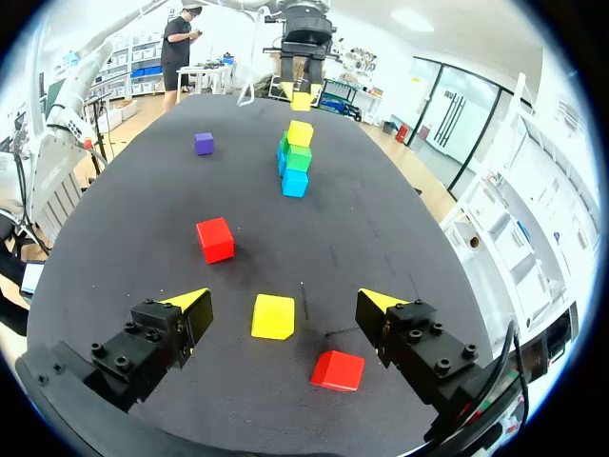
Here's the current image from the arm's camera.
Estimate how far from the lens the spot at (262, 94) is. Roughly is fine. About 335 centimetres.
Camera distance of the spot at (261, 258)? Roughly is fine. About 21 centimetres.
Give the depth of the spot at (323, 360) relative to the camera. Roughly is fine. 14 centimetres.
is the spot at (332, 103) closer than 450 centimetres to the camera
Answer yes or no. Yes
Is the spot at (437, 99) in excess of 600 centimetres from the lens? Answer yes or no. No
